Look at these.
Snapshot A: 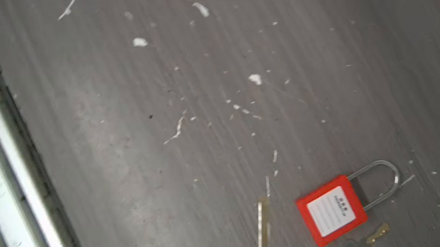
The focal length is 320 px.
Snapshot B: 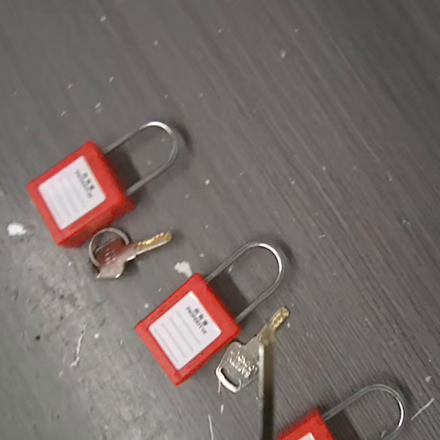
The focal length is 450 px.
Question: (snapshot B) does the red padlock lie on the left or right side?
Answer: Left

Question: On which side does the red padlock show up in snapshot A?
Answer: Right

